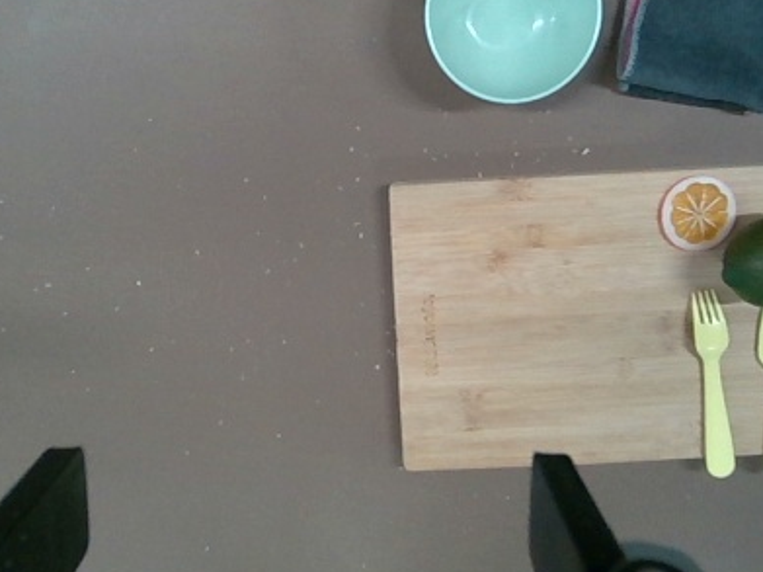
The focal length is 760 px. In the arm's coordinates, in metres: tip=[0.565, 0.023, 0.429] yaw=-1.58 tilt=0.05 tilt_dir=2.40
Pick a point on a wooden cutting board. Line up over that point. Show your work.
Wooden cutting board: pixel (541, 286)
Spot straight below the gripper: (366, 187)
Error right in the picture ≈ 0.136 m
Error up in the picture ≈ -0.075 m
Picture right, in the arm's axes = (cos(yaw), sin(yaw)) = (cos(-1.58), sin(-1.58)) = (-0.009, -1.000)
Picture up, in the arm's axes = (-sin(yaw), cos(yaw)) = (1.000, -0.009)
Move = error right * picture right + error up * picture up = 0.136 * (-0.009, -1.000) + (-0.075) * (1.000, -0.009) = (-0.076, -0.135) m
Target = tip + move = (0.565, 0.023) + (-0.076, -0.135) = (0.489, -0.112) m
Length of the move = sqrt((-0.076)^2 + (-0.135)^2) = 0.155 m
Lined up before moving (within 0.02 m)? 0.155 >= 0.02, so no
